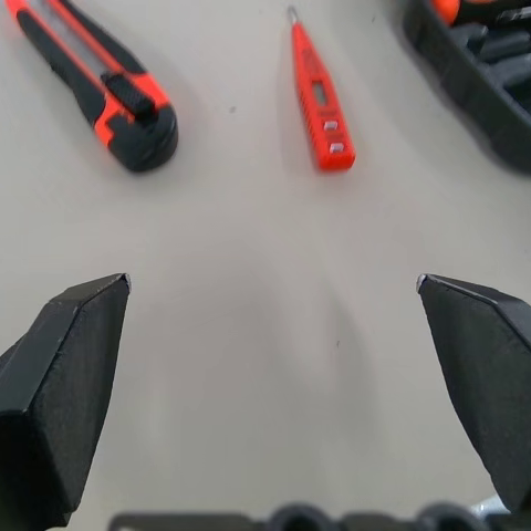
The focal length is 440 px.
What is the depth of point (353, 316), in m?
0.18
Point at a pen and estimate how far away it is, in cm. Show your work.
Position in the image: (319, 105)
Endpoints: (298, 94), (333, 85)
Size in the image = sqrt((333 - 298)**2 + (94 - 85)**2) = 36 px
Physical size ~ 1.8 cm
Depth = focal length * physical size / size in the image = 440 * 1.8 / 36 = 22.0 cm
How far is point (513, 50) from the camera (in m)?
0.22
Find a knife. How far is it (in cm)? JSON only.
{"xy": [99, 83], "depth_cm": 20.0}
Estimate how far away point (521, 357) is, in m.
0.07
